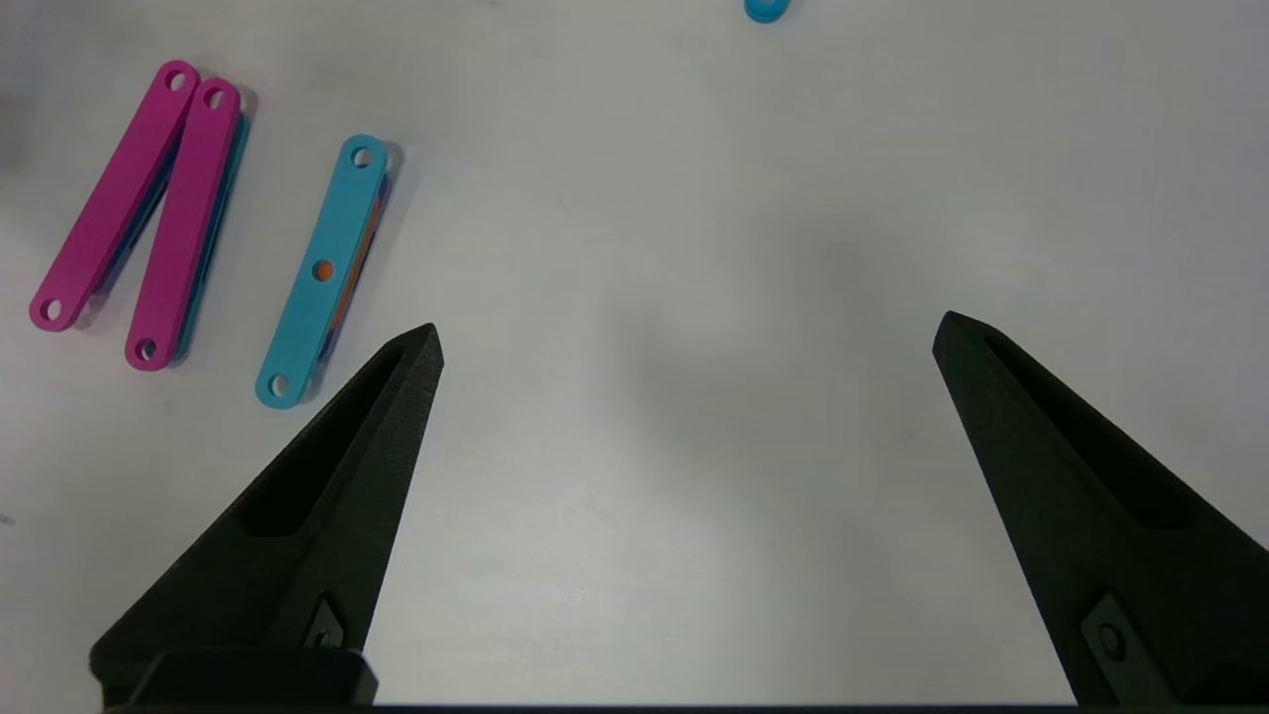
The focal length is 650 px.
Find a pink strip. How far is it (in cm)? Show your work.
Location: (152, 135)
Opposite edges: (45, 330), (190, 65)
Size in the image = sqrt((190 - 45)^2 + (330 - 65)^2) = 302 px
Actual size ≈ 12.8 cm
Depth = focal length * actual size / size in the image = 650 * 12.8 / 302 = 27.5 cm
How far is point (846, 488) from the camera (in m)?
0.249
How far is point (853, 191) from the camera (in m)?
0.263
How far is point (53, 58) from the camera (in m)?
0.297
